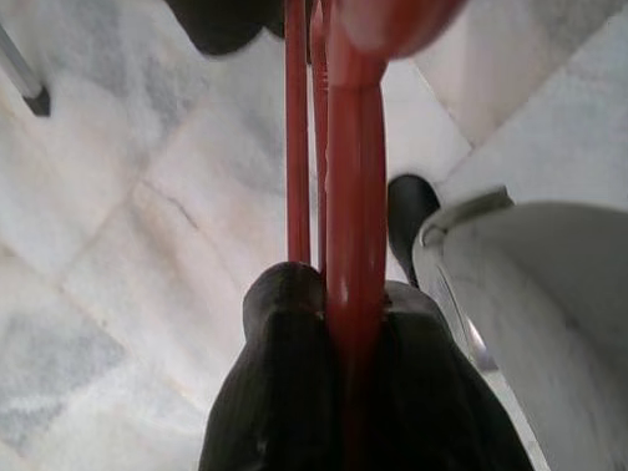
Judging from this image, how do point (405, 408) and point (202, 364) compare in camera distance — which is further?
point (202, 364)

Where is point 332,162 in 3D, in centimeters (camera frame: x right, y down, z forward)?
(0.2, -0.9, 6.7)

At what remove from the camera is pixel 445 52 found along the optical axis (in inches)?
23.31

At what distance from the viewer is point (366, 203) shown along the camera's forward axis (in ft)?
0.217

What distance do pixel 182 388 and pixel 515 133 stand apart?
532 mm

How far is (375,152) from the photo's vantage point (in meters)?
0.066

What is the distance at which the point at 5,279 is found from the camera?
0.687m

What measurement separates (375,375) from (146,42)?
2.081 ft

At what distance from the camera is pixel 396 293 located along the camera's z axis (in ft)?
0.263

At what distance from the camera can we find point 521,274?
0.549 feet

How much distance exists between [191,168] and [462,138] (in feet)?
1.083

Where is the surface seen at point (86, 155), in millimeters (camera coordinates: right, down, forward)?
(-292, -103, 641)

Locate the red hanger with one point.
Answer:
(354, 128)

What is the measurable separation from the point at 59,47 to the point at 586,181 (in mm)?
656

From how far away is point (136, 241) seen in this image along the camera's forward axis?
656mm

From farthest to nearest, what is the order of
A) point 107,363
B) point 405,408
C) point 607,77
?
point 107,363
point 607,77
point 405,408

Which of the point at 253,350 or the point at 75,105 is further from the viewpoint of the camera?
the point at 75,105

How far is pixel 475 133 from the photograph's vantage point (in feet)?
1.971
